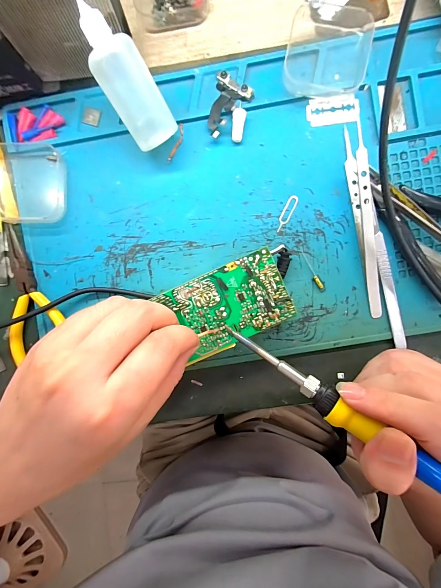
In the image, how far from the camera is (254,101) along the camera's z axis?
24.1cm

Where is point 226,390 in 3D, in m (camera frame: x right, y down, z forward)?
(0.006, 0.084, 0.239)

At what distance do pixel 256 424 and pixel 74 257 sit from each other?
33.6 cm

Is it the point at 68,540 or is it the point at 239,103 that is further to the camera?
the point at 68,540

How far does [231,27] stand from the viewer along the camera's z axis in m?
0.254

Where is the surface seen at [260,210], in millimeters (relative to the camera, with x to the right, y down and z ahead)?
(34, -70, 241)

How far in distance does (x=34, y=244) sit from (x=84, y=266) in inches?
1.94

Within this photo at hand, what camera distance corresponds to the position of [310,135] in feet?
0.791

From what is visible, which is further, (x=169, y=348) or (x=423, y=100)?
(x=423, y=100)

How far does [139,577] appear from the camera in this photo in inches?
8.79

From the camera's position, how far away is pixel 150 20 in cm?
25.6

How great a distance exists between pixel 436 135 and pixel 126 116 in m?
0.247

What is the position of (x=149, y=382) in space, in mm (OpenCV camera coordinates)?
(-36, 45, 140)

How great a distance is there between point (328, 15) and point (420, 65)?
0.284 feet

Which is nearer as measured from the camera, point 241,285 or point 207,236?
point 241,285

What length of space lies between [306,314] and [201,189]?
0.455 feet

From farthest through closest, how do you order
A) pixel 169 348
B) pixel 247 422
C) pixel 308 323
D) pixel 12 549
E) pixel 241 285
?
pixel 12 549, pixel 247 422, pixel 308 323, pixel 241 285, pixel 169 348

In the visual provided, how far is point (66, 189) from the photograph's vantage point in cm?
25.2

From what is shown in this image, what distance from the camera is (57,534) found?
38.04 inches

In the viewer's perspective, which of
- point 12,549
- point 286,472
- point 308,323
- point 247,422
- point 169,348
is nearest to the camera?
point 169,348

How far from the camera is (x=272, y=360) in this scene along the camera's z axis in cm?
18.5

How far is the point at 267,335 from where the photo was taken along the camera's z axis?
0.237m

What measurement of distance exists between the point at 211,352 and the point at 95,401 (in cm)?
10.0
